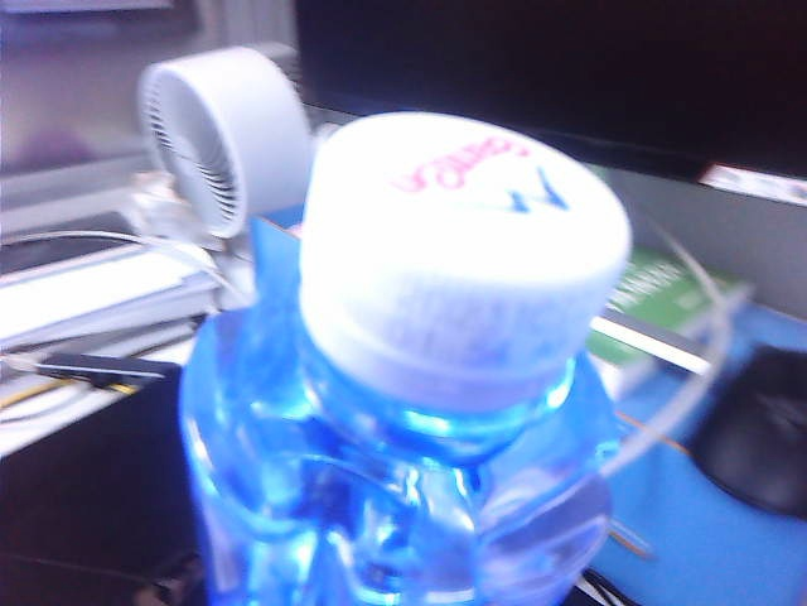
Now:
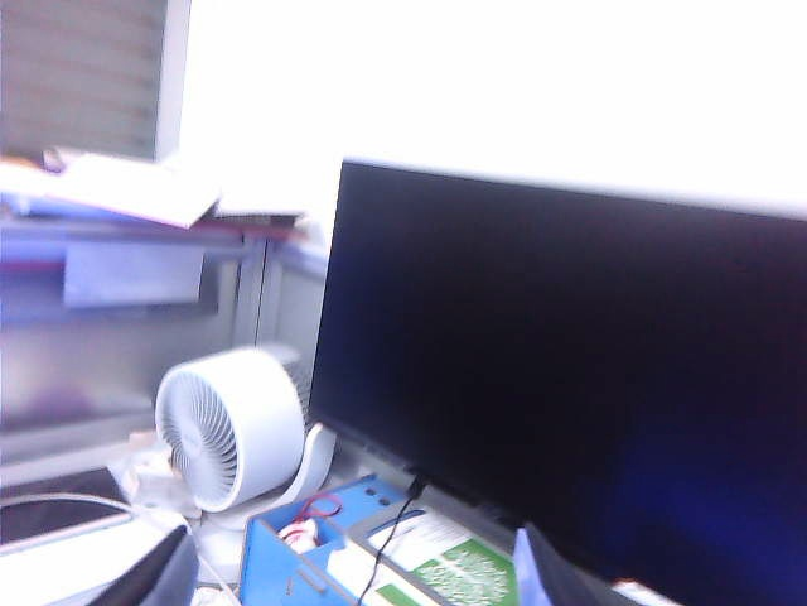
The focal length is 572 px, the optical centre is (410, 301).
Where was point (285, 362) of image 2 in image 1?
[274, 55]
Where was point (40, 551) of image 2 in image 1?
[44, 280]
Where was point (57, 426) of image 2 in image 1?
[51, 168]
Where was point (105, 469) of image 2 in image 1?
[114, 213]
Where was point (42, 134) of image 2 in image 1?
out of view
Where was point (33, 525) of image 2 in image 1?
[35, 259]
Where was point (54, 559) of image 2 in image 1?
[59, 286]
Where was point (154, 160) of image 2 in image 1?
out of view
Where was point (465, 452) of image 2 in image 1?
[488, 71]
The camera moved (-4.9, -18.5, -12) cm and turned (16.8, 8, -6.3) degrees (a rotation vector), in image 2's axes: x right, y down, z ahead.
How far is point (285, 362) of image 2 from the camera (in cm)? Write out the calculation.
In image 1: (274, 55)
Lens distortion: small
Without the rotation = (274, 55) rotated by (-16.8, -8, 6.3) degrees = (219, 214)
Disparity in y = 214 - 362 = -148 px
Pixels from centre = 214 - 301 = -87 px
Depth = (focal length * move down - pixels from centre * move ahead) / disparity = (572 * (-18.5) - (-87) * (-12)) / (-148) = (-10582 - 1044) / (-148) = -11626 / (-148) = 78.6 cm
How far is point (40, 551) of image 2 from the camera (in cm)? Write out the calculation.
In image 1: (44, 280)
Lens distortion: small
Without the rotation = (44, 280) rotated by (-16.8, -8, 6.3) degrees = (-96, 407)
Disparity in y = 407 - 551 = -144 px
Pixels from centre = 407 - 301 = 106 px
Depth = (focal length * move down - pixels from centre * move ahead) / disparity = (572 * (-18.5) - 106 * (-12)) / (-144) = (-10582 - (-1272)) / (-144) = -9310 / (-144) = 64.7 cm
